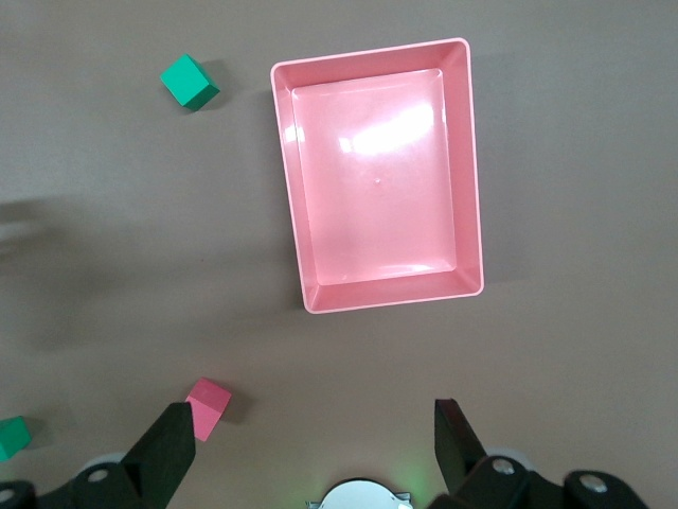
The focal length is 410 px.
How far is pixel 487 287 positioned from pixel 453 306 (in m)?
0.06

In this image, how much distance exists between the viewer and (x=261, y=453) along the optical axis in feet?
2.36

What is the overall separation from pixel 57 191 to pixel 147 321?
244 millimetres

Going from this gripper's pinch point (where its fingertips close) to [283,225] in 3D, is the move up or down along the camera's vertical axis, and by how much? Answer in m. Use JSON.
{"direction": "up", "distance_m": 0.107}

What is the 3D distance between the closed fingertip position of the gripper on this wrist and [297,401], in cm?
56.9

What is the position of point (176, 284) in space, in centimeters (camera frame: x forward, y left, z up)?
(65.7, 26.5, -4.6)

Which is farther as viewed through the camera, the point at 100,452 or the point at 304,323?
the point at 100,452

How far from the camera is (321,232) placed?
634 mm

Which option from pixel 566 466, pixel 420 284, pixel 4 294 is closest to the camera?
pixel 420 284

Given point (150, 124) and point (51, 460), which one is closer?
point (150, 124)

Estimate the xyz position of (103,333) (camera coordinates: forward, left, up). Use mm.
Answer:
(678, 397, -129)

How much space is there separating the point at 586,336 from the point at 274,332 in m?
0.51

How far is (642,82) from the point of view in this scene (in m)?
0.58

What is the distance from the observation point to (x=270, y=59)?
1.913 feet

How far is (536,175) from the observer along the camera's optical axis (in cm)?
60.9

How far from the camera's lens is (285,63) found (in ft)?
1.63

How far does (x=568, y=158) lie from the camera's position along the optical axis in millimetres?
602

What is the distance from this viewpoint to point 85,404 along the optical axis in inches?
27.82

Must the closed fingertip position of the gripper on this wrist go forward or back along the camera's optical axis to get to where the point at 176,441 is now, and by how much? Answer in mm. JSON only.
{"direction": "back", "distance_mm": 31}

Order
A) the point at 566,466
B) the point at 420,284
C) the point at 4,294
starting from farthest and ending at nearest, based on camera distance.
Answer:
1. the point at 566,466
2. the point at 4,294
3. the point at 420,284

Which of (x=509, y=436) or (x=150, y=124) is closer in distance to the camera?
(x=150, y=124)

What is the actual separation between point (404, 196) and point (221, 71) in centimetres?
32.1

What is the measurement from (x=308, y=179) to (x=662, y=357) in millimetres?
643

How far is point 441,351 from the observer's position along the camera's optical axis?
67.2 cm

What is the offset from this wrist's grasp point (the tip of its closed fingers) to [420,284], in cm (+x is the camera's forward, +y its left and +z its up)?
(43.8, -12.6, 1.8)

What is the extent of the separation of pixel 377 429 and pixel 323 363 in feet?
0.51

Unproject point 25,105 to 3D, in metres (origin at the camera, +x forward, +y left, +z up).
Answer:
(0.602, 0.467, 0.223)
